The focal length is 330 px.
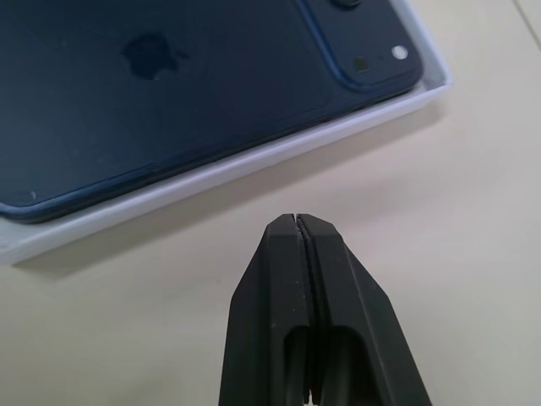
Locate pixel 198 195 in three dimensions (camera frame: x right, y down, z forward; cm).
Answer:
(-2.4, -0.3, 11.9)

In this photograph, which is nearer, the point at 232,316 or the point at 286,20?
the point at 232,316

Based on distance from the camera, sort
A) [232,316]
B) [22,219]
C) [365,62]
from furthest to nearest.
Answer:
1. [365,62]
2. [22,219]
3. [232,316]

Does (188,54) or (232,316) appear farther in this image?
(188,54)

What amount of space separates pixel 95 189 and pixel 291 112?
0.070m

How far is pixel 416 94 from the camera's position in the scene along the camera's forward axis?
14.4 cm

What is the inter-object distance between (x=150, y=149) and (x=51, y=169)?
2.9cm

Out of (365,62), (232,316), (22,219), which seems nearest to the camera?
(232,316)

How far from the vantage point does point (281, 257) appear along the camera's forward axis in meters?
0.070

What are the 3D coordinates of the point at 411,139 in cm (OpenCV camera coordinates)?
(6.5, -2.9, 14.9)

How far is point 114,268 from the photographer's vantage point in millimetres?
110

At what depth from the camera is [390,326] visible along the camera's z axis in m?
0.061

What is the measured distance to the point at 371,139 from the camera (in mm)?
144

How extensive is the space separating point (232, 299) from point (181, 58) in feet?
0.279

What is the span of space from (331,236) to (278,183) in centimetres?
5.6

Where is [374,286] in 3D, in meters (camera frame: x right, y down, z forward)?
(0.022, 0.017, 0.068)

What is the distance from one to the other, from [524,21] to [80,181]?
0.233 metres

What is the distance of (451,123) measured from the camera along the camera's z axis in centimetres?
15.5

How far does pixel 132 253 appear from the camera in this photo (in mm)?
112

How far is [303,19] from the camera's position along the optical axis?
12.9cm

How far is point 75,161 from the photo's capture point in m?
0.099
